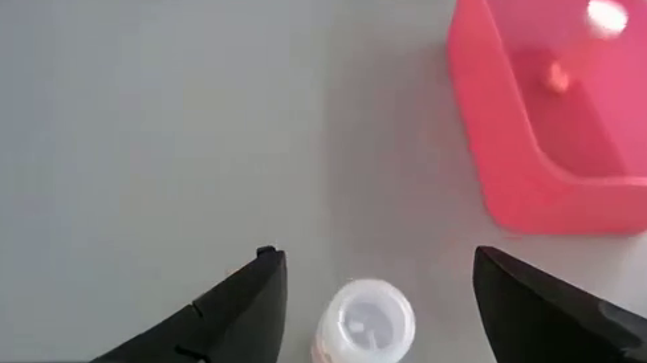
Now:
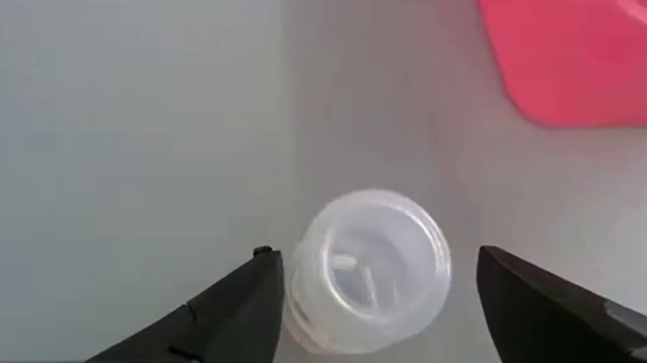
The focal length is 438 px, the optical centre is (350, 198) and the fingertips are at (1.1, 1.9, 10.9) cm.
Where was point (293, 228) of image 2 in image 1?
[321, 299]
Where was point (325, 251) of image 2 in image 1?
[341, 312]
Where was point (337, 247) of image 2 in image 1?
[350, 314]
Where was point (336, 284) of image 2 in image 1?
[350, 336]
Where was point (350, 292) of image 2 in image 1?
[359, 343]
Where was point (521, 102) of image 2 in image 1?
[499, 217]
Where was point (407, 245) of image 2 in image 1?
[393, 316]
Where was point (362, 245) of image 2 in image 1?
[367, 315]
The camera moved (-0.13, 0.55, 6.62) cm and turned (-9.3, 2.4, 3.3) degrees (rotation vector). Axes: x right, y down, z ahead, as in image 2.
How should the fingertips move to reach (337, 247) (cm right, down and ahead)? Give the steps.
In image 1: (350, 314)
Lens distortion: small
With the camera's turn undone = (350, 314) rotated by (9.3, -2.4, -3.3) degrees = (336, 241)
Parallax in y = 241 - 247 = -6 px, too small to triangulate
Depth by eye ≈ 10.7 cm
Right of the camera = (x - centre x) * depth / focal length = (337 - 350) * 10.7 / 438 = -0.3 cm
Down from the camera = (y - centre y) * depth / focal length = (247 - 198) * 10.7 / 438 = 1.2 cm
From the fingertips = (right, down, depth) - fingertips = (-0.3, 1.2, 10.7) - (1.1, 1.9, 10.9) = (-1.4, -0.7, -0.2) cm
Would the fingertips close on that exact spot? yes
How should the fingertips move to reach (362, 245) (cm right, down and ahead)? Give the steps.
In image 1: (367, 315)
Lens distortion: small
With the camera's turn undone = (367, 315) rotated by (9.3, -2.4, -3.3) degrees = (353, 241)
Parallax in x = 353 - 362 = -9 px, too small to triangulate
Depth by eye ≈ 10.8 cm
Right of the camera = (x - centre x) * depth / focal length = (362 - 350) * 10.8 / 438 = 0.3 cm
Down from the camera = (y - centre y) * depth / focal length = (245 - 198) * 10.8 / 438 = 1.2 cm
From the fingertips = (right, down, depth) - fingertips = (0.3, 1.2, 10.8) - (1.1, 1.9, 10.9) = (-0.8, -0.7, -0.1) cm
Would the fingertips close on that exact spot? yes
